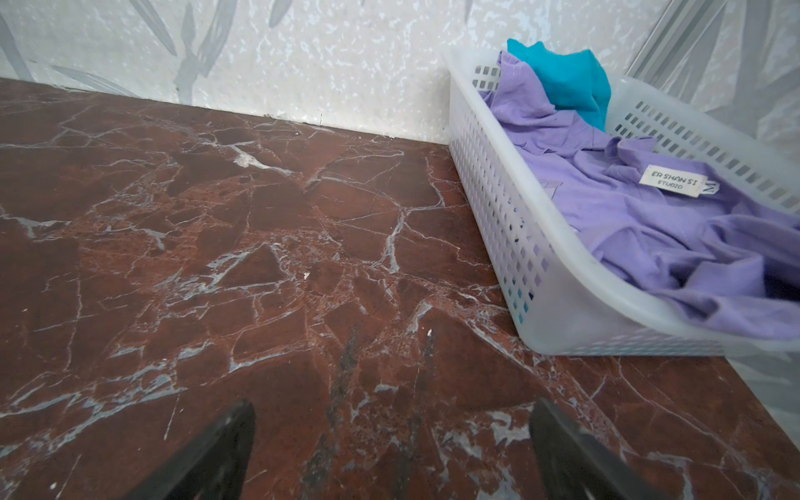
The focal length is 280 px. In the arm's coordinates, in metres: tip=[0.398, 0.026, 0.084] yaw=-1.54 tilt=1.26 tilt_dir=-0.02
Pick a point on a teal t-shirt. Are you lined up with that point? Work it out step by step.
Teal t-shirt: pixel (563, 73)
Spot straight below the gripper: (367, 465)
Gap right in the picture ≈ 0.197 m
Gap up in the picture ≈ 0.324 m
Picture right, in the arm's axes = (cos(yaw), sin(yaw)) = (cos(-1.54), sin(-1.54)) = (0.031, -1.000)
Picture up, in the arm's axes = (-sin(yaw), cos(yaw)) = (1.000, 0.031)
Move = gap right * picture right + gap up * picture up = 0.197 * (0.031, -1.000) + 0.324 * (1.000, 0.031) = (0.330, -0.187) m
Target = tip + move = (0.398, 0.026) + (0.330, -0.187) = (0.728, -0.161) m
Length of the move = sqrt(0.330^2 + (-0.187)^2) = 0.379 m
Lined up (within 0.02 m)? 0.379 >= 0.02, so no
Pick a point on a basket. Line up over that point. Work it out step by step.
Basket: pixel (498, 207)
Spot straight below the gripper: (367, 465)
Gap right in the picture ≈ 0.088 m
Gap up in the picture ≈ 0.141 m
Picture right, in the arm's axes = (cos(yaw), sin(yaw)) = (cos(-1.54), sin(-1.54)) = (0.031, -1.000)
Picture up, in the arm's axes = (-sin(yaw), cos(yaw)) = (1.000, 0.031)
Move = gap right * picture right + gap up * picture up = 0.088 * (0.031, -1.000) + 0.141 * (1.000, 0.031) = (0.144, -0.084) m
Target = tip + move = (0.398, 0.026) + (0.144, -0.084) = (0.542, -0.058) m
Length of the move = sqrt(0.144^2 + (-0.084)^2) = 0.167 m
Lined up already (within 0.02 m)? 0.167 >= 0.02, so no
